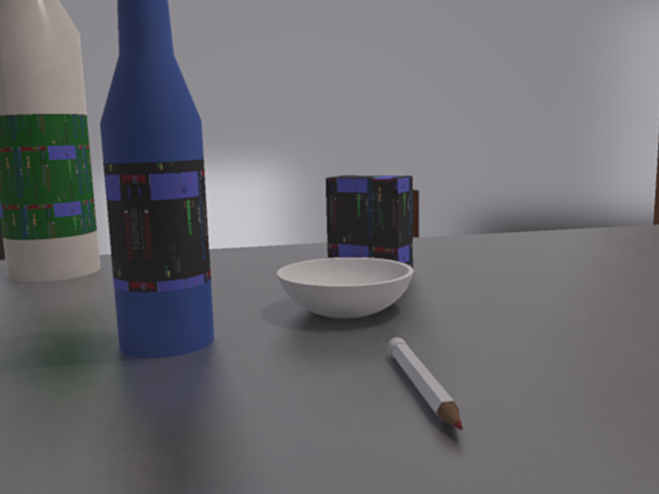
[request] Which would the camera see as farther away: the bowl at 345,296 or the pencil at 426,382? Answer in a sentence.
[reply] The bowl lies farther out.
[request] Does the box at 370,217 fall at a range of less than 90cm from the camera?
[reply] Yes.
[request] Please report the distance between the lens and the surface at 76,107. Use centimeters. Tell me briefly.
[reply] Somewhere near 58.9cm.
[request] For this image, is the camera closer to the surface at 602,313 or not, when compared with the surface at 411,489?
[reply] No.
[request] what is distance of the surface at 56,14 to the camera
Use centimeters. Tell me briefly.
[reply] About 56.9cm from the camera.
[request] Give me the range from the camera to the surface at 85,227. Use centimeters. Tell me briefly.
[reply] Close to 60.5cm.
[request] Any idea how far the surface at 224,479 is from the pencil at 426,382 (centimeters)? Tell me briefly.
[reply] Estimated: 10.9cm.
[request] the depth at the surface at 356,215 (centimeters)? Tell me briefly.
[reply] About 56.3cm from the camera.
